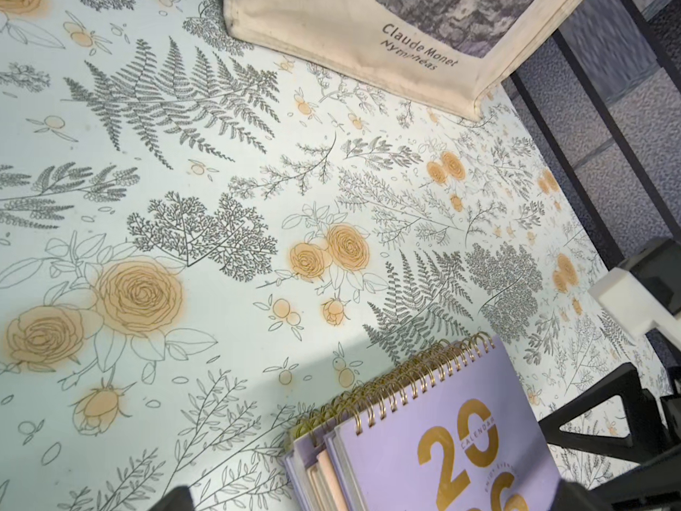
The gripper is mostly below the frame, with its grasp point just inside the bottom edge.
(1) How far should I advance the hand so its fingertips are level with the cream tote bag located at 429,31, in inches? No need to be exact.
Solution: The cream tote bag located at 429,31: 14 inches.
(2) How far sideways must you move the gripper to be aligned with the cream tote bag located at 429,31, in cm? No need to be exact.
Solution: 6 centimeters right, approximately.
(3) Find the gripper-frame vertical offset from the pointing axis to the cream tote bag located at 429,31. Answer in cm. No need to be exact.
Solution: Move the gripper 14 centimeters up.
